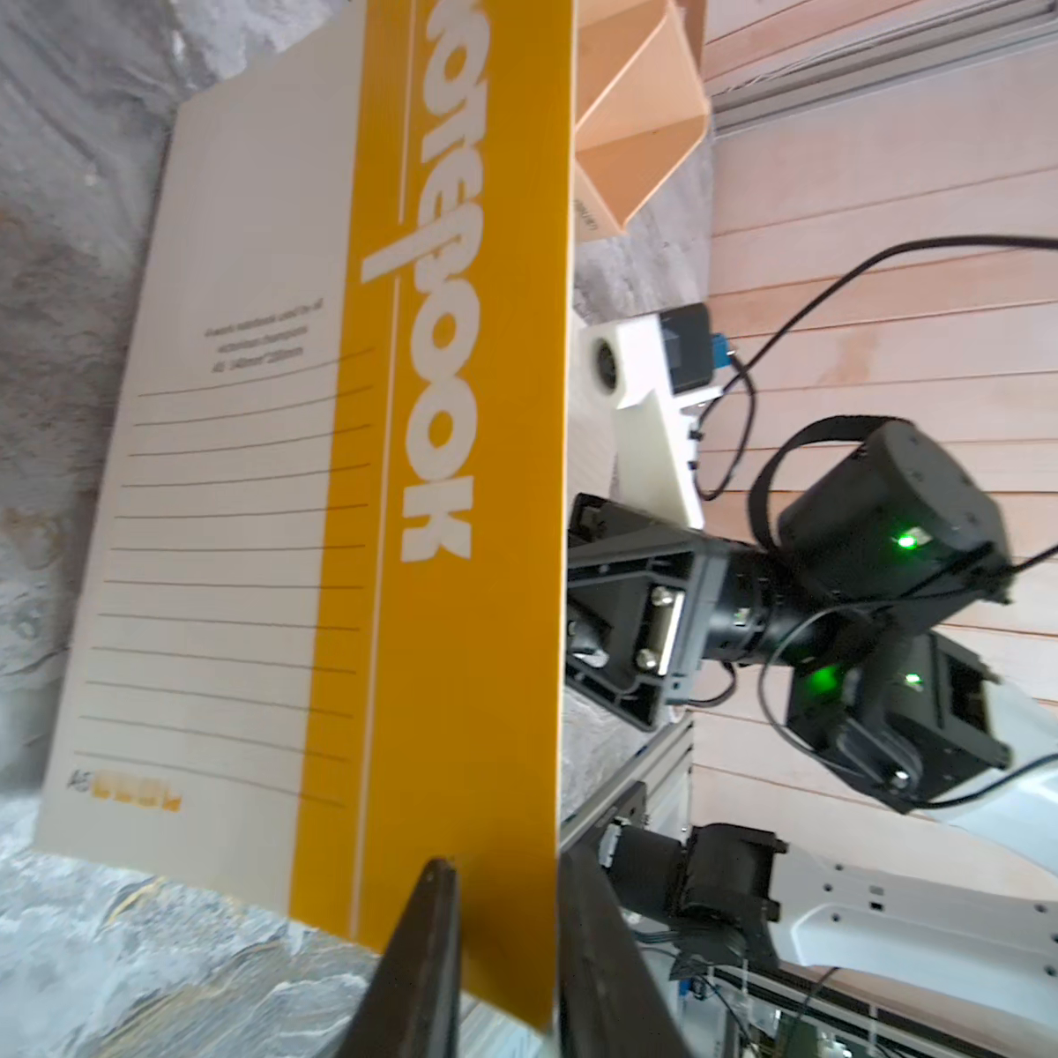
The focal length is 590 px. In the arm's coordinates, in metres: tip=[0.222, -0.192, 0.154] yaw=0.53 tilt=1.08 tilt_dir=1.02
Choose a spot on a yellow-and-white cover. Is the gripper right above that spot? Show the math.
Yellow-and-white cover: pixel (310, 725)
Spot straight below the gripper: (85, 720)
Error right in the picture: about -0.004 m
Error up in the picture: about 0.017 m
Picture right, in the arm's axes = (cos(yaw), sin(yaw)) = (cos(0.53), sin(0.53)) = (0.863, 0.506)
Picture up, in the arm's axes = (-sin(yaw), cos(yaw)) = (-0.506, 0.863)
Move = error right * picture right + error up * picture up = -0.004 * (0.863, 0.506) + 0.017 * (-0.506, 0.863) = (-0.012, 0.013) m
New position = tip + move = (0.222, -0.192) + (-0.012, 0.013) = (0.210, -0.179) m
Distance to move = sqrt((-0.012)^2 + 0.013^2) = 0.018 m
Lined up (within 0.02 m)? 0.018 < 0.02, so yes
